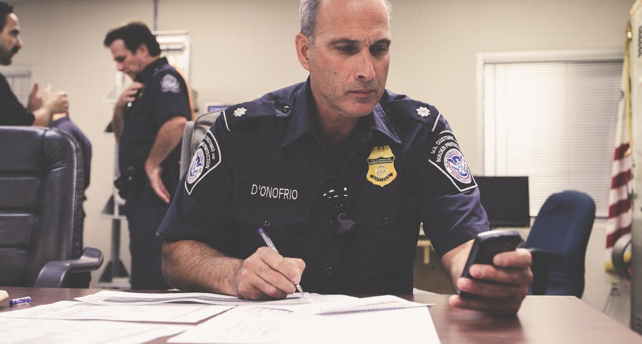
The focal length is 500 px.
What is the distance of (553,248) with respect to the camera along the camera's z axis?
8.43ft

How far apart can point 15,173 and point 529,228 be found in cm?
362

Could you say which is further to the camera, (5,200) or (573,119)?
(573,119)

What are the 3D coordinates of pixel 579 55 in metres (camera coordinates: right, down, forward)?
(2.10, -0.94, 4.09)

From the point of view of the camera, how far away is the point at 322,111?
1.29 meters

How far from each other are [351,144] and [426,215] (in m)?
0.24

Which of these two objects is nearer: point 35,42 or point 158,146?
point 158,146

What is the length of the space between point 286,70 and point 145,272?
2.67m

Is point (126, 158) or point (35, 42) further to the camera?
point (35, 42)

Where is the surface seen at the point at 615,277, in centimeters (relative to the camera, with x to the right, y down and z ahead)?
(227, 81, 386)

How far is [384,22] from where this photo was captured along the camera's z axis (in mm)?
1177

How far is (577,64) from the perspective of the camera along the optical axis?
13.6ft

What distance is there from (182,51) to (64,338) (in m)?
4.20

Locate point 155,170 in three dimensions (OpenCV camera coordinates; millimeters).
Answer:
(-742, -6, 2246)

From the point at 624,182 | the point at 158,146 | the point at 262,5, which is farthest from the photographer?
the point at 262,5

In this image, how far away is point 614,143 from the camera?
4051mm

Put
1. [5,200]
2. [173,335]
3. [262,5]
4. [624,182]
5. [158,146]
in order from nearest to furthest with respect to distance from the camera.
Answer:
[173,335], [5,200], [158,146], [624,182], [262,5]

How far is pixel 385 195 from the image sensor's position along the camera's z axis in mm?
1182

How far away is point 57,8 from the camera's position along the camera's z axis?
4645 millimetres

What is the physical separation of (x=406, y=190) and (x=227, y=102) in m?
3.41

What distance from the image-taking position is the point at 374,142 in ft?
4.01

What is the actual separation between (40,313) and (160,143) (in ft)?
5.22

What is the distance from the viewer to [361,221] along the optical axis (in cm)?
116
